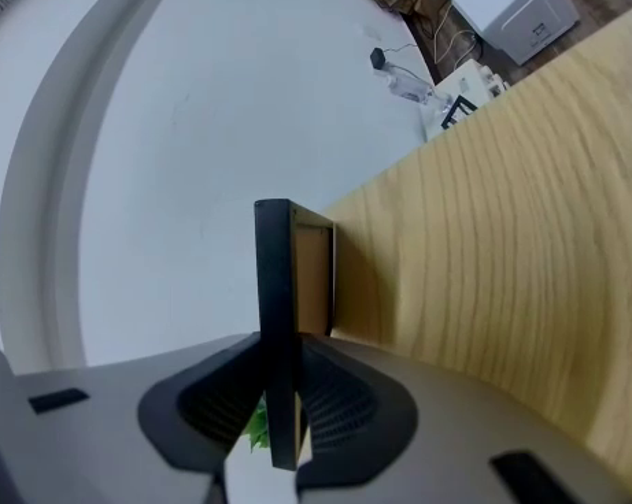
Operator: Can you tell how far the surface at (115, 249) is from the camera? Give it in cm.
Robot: 36.9 centimeters
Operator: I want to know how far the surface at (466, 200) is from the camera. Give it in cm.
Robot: 10.6 centimeters
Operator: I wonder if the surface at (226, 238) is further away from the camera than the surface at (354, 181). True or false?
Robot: false
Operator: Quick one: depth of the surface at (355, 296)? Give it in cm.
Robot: 22.8 centimeters
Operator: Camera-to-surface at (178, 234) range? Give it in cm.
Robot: 42.3 centimeters
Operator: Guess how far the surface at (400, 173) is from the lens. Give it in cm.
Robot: 15.4 centimeters
